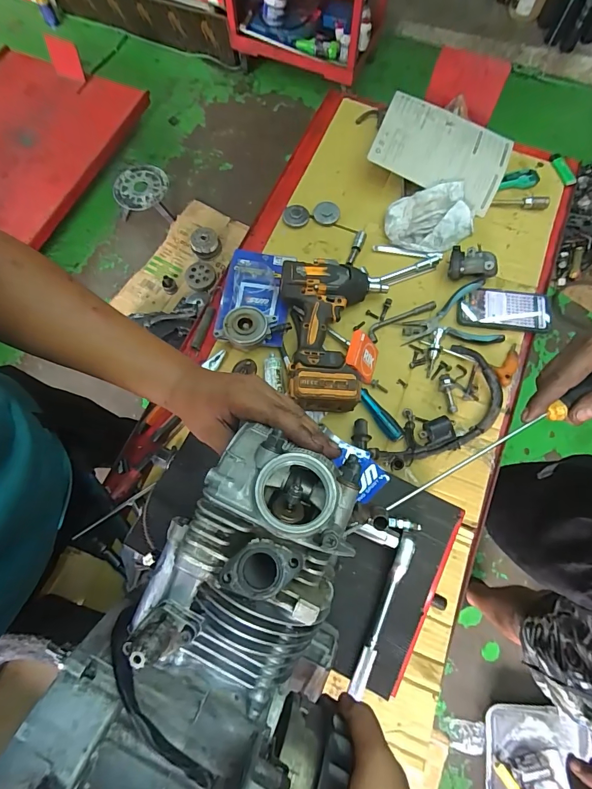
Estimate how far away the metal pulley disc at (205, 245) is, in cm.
158.5
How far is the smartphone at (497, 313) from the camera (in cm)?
72.8
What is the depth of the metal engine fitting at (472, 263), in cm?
74.3
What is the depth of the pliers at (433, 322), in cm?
71.6
